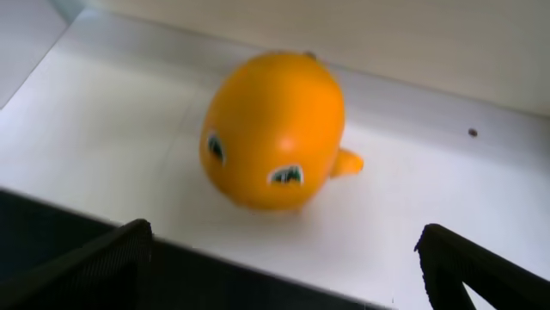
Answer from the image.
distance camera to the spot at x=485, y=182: 23.0 cm
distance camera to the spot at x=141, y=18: 29.6 cm
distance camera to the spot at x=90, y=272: 6.9 cm
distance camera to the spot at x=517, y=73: 22.7 cm
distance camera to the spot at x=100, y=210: 21.2 cm
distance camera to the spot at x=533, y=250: 20.9 cm
